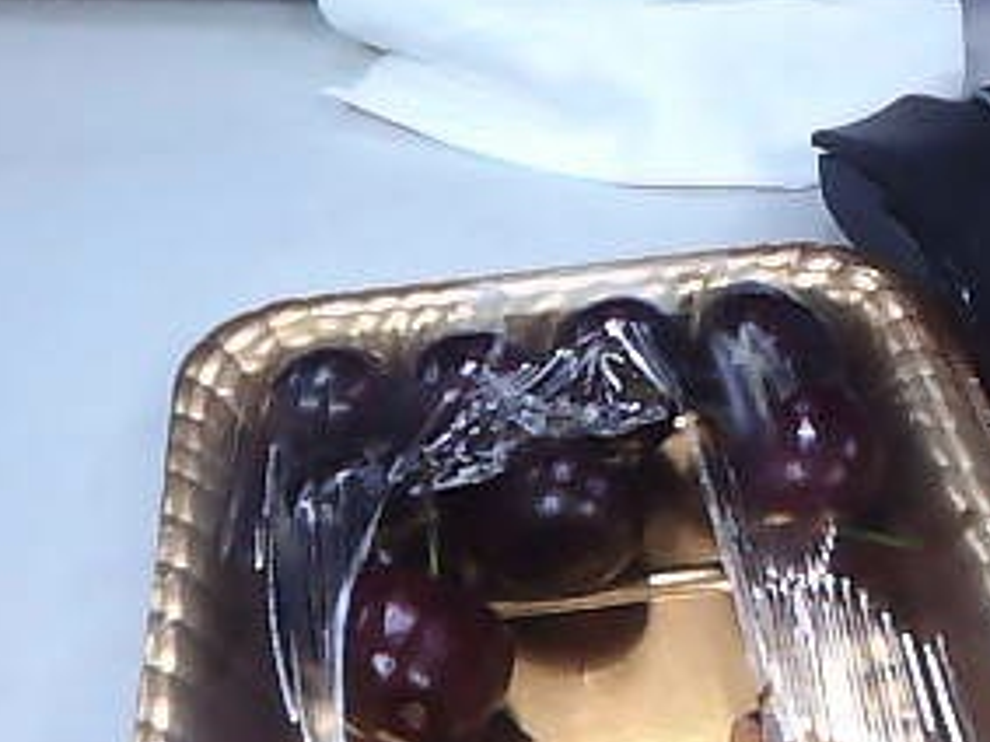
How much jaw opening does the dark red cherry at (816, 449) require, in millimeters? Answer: Looks like 22 millimeters.
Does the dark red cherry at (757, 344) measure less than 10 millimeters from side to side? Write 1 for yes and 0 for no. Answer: 0
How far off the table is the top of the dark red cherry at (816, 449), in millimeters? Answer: It reaches 28 millimeters.
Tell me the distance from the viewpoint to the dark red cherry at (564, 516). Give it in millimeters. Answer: It's roughly 251 millimeters from the lens.
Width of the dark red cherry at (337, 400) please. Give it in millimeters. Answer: Best guess: 23 millimeters.
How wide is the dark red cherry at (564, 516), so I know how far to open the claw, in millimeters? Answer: Just about 30 millimeters.
